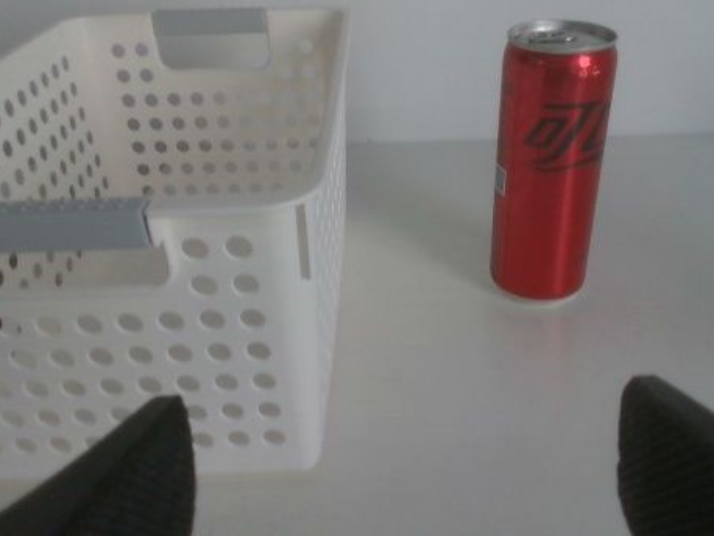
Report the depth value at the red soda can. Give it in mm. Just the number.
Answer: 327
I'm curious how wide the red soda can is. Give it in mm. Just the number.
Answer: 52
Can you estimate how long the red soda can is? Give it in mm. Just the number.
Answer: 148
